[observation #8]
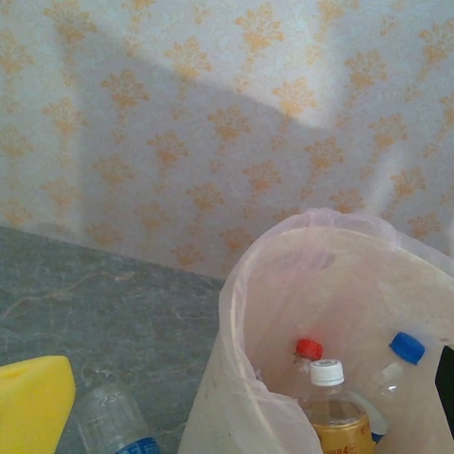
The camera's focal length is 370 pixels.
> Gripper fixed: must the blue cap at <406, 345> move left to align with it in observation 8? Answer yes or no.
Yes
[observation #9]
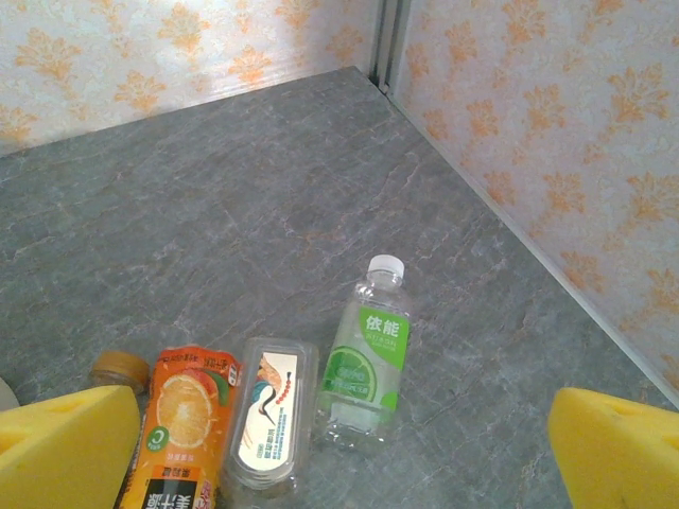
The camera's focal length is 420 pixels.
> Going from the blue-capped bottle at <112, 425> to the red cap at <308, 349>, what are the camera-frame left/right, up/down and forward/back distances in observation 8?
Right 209 millimetres, then up 67 millimetres, then forward 37 millimetres
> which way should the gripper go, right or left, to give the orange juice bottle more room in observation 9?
Right
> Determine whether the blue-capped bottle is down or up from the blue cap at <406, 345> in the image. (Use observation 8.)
Down
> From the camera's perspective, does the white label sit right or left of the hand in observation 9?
Left
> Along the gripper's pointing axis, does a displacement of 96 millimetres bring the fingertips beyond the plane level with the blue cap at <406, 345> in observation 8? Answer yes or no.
No
